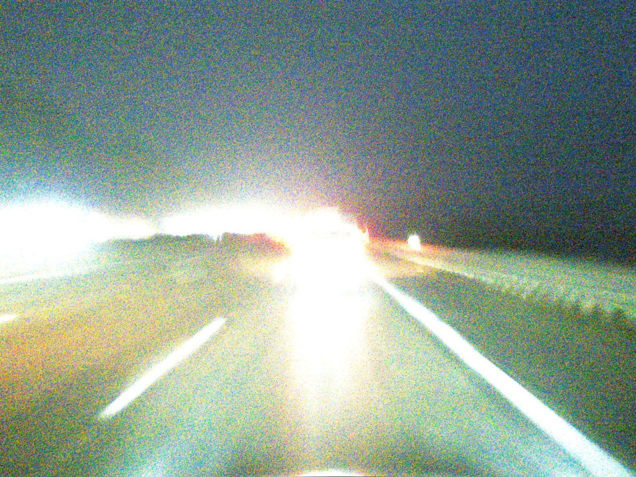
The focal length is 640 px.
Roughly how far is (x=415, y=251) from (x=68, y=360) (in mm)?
31611

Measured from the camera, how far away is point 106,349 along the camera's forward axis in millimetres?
8781

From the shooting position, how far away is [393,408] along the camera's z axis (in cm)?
588

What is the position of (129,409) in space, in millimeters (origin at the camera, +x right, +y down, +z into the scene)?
(-1674, 1450, 5772)

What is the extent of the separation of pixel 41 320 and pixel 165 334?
8.81 feet

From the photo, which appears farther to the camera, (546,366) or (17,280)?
(17,280)

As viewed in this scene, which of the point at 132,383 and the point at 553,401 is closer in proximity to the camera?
the point at 553,401

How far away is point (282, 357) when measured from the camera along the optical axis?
812 centimetres

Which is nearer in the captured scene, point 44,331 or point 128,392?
point 128,392

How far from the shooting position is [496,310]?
13876 millimetres

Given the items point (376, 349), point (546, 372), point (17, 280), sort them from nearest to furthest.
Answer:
point (546, 372) → point (376, 349) → point (17, 280)

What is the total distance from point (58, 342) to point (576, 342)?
7.64 metres

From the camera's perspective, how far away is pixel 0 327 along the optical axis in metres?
10.6

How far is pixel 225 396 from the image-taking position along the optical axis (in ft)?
20.3

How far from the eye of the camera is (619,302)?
11.6 metres

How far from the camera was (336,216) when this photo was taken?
15830 mm

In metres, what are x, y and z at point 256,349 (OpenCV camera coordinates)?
(-0.83, 1.44, 8.81)

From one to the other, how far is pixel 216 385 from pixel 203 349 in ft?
6.71

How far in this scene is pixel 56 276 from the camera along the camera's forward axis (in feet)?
75.0

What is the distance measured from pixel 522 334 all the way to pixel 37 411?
753 cm

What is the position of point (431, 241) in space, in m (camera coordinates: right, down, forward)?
(6.84, 0.15, 38.37)

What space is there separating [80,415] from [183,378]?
145 cm

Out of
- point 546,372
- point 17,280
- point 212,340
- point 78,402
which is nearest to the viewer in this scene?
point 78,402
